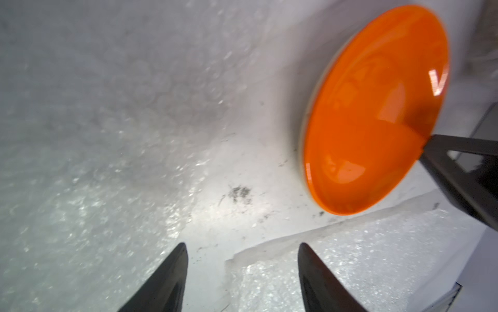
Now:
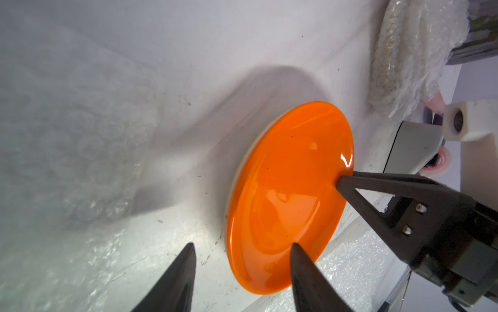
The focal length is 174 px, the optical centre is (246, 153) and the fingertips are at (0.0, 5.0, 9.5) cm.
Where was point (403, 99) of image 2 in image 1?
out of view
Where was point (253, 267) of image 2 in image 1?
[324, 183]
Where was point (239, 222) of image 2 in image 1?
[318, 125]
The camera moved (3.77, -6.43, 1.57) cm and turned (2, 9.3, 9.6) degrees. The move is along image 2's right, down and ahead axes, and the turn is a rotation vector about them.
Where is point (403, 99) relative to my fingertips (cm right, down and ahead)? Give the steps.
Same point in image 1: out of view, so can't triangulate
Depth ≈ 19.0 cm
Right of the camera ≈ 17.2 cm
Down from the camera ≈ -5.5 cm
Offset = (right, down, depth) - fingertips = (17.2, -5.5, 19.0) - (0.0, 5.0, 9.5) = (17.2, -10.5, 9.5) cm
Is that point where the fingertips would close? no
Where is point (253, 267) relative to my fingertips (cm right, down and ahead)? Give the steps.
Same point in image 1: (324, 183)
Lens distortion: small
Corrected for the turn = (324, 183) rotated by (-2, -9.3, -9.6) degrees = (297, 177)
Parallax in y = 177 - 267 = -90 px
Pixels from centre = 177 - 153 = 24 px
Depth = (focal length * move down - pixels from centre * move ahead) / parallax = (174 * (-6.43) - 24 * 1.57) / (-90) = (-1118.82 - 37.68) / (-90) = -1156.5 / (-90) = 12.8 cm
Right of the camera ≈ 0.5 cm
Down from the camera ≈ 7.8 cm
Offset = (right, down, depth) - fingertips = (0.5, 7.8, 12.8) - (0.0, 5.0, 9.5) = (0.5, 2.8, 3.3) cm
Is that point where the fingertips would close? no
